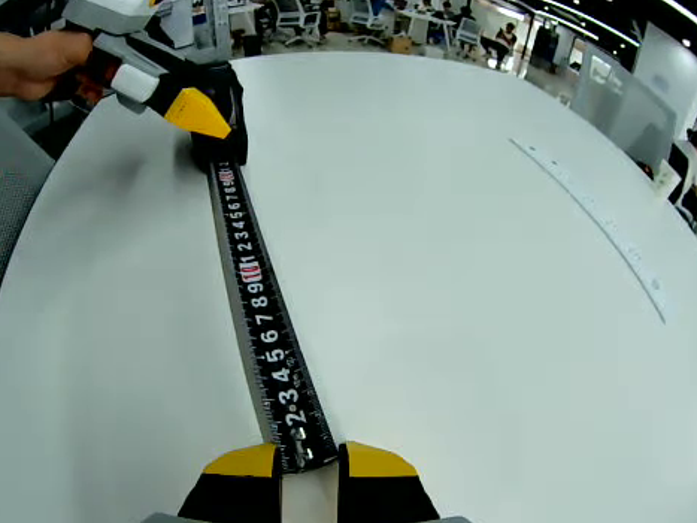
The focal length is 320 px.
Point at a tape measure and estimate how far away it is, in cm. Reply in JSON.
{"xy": [293, 416], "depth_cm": 11.7}
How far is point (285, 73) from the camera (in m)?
0.420
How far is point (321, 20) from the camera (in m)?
3.451
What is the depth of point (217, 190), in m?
0.212
